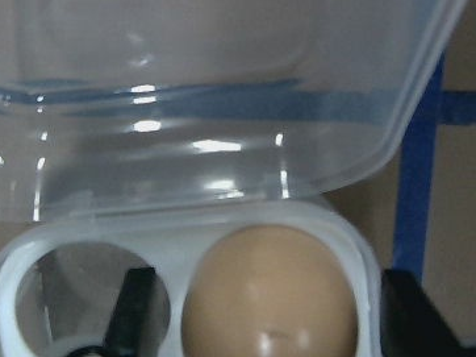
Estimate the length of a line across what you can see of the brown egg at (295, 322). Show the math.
Real size ≈ 4.0 cm
Endpoints: (182, 322), (357, 322)
Size in the image = 357 − 182 = 175 px
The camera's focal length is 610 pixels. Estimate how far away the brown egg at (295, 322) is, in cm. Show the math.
Depth = focal length × real size ÷ size in the image = 610 × 4.0 ÷ 175 = 13.9 cm
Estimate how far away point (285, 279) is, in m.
0.14
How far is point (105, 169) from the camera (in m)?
0.18
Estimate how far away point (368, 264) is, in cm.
15.7
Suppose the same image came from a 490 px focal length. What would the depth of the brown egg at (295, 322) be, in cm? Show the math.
Depth = focal length × real size ÷ size in the image = 490 × 4.0 ÷ 175 = 11.2 cm
